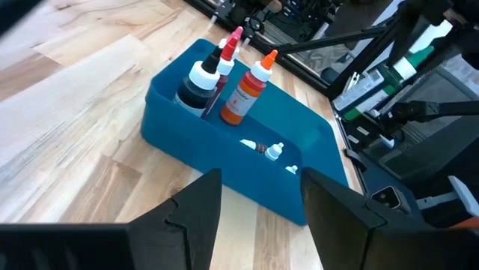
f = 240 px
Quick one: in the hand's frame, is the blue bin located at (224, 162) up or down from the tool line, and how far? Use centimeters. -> Go 5.7 centimeters down.
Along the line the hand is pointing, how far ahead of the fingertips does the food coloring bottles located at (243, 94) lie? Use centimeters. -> 23.8 centimeters more.
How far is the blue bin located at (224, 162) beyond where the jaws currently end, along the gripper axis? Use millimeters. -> 136 millimeters ahead.
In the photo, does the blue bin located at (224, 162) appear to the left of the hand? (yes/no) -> yes
